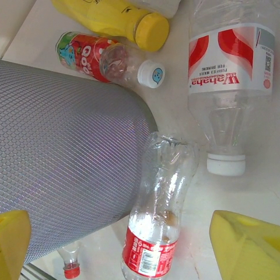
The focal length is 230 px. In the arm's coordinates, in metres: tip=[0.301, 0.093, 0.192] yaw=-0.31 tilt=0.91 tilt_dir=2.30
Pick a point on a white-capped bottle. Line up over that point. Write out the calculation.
White-capped bottle: at (229, 76)
Going straight down, the gripper lands at: (263, 169)
Error right in the picture ~ -0.008 m
Error up in the picture ~ 0.078 m
Picture right, in the arm's axes = (cos(yaw), sin(yaw)) = (cos(-0.31), sin(-0.31)) = (0.952, -0.305)
Picture up, in the arm's axes = (-sin(yaw), cos(yaw)) = (0.305, 0.952)
Move = error right * picture right + error up * picture up = -0.008 * (0.952, -0.305) + 0.078 * (0.305, 0.952) = (0.016, 0.077) m
New position = tip + move = (0.301, 0.093) + (0.016, 0.077) = (0.317, 0.170) m
Distance to move = sqrt(0.016**2 + 0.077**2) = 0.079 m
Lined up already (within 0.02 m)? 0.079 >= 0.02, so no
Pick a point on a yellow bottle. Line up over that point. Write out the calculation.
Yellow bottle: at (112, 17)
Going straight down, the gripper lands at: (263, 169)
Error right in the picture ~ -0.157 m
Error up in the picture ~ 0.176 m
Picture right, in the arm's axes = (cos(yaw), sin(yaw)) = (cos(-0.31), sin(-0.31)) = (0.952, -0.305)
Picture up, in the arm's axes = (-sin(yaw), cos(yaw)) = (0.305, 0.952)
Move = error right * picture right + error up * picture up = -0.157 * (0.952, -0.305) + 0.176 * (0.305, 0.952) = (-0.096, 0.215) m
New position = tip + move = (0.301, 0.093) + (-0.096, 0.215) = (0.205, 0.308) m
Distance to move = sqrt((-0.096)**2 + 0.215**2) = 0.235 m
Lined up already (within 0.02 m)? 0.235 >= 0.02, so no
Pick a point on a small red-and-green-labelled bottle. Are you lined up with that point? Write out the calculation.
Small red-and-green-labelled bottle: at (95, 55)
Going straight down, the gripper lands at: (263, 169)
Error right in the picture ~ -0.187 m
Error up in the picture ~ 0.134 m
Picture right, in the arm's axes = (cos(yaw), sin(yaw)) = (cos(-0.31), sin(-0.31)) = (0.952, -0.305)
Picture up, in the arm's axes = (-sin(yaw), cos(yaw)) = (0.305, 0.952)
Move = error right * picture right + error up * picture up = -0.187 * (0.952, -0.305) + 0.134 * (0.305, 0.952) = (-0.137, 0.185) m
New position = tip + move = (0.301, 0.093) + (-0.137, 0.185) = (0.164, 0.278) m
Distance to move = sqrt((-0.137)**2 + 0.185**2) = 0.230 m
Lined up (within 0.02 m)? 0.230 >= 0.02, so no
